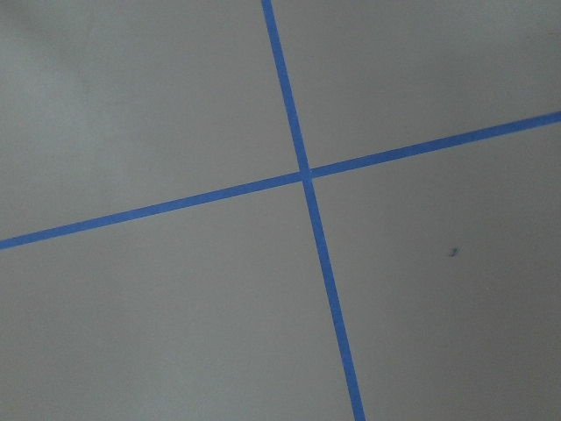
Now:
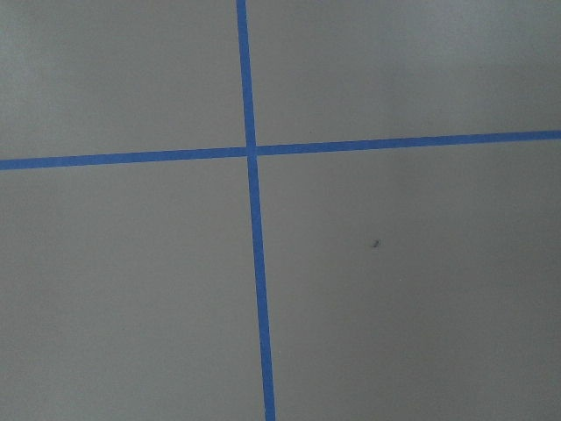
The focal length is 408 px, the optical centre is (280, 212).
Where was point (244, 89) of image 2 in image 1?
[288, 113]
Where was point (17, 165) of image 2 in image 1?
[96, 224]
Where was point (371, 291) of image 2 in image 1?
[453, 302]
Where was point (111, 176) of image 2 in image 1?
[178, 222]
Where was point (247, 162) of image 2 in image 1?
[303, 187]
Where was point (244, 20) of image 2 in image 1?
[279, 43]
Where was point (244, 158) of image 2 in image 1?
[300, 183]
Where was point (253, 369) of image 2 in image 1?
[340, 393]
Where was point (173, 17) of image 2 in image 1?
[209, 56]
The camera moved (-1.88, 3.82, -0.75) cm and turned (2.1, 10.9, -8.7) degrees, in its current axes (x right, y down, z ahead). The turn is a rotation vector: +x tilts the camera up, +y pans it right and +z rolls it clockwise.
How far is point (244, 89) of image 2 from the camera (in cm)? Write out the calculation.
Same point in image 1: (288, 113)
Lens distortion: small
Corrected for the turn = (288, 113) rotated by (-2.1, -10.9, 8.7) degrees = (224, 124)
Shift in y = 124 - 89 = 35 px
Pixels from centre = 124 - 212 = -88 px
Depth = (focal length · move down - pixels from centre · move ahead) / shift = (408 · 3.82 - (-88) · (-0.75)) / 35 = (1558.56 - 66) / 35 = 1492.56 / 35 = 42.6 cm
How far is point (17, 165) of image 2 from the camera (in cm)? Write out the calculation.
Same point in image 1: (96, 224)
Lens distortion: small
Corrected for the turn = (96, 224) rotated by (-2.1, -10.9, 8.7) degrees = (-8, 204)
Shift in y = 204 - 165 = 39 px
Pixels from centre = 204 - 212 = -8 px
Depth = (focal length · move down - pixels from centre · move ahead) / shift = (408 · 3.82 - (-8) · (-0.75)) / 39 = (1558.56 - 6) / 39 = 1552.56 / 39 = 39.8 cm
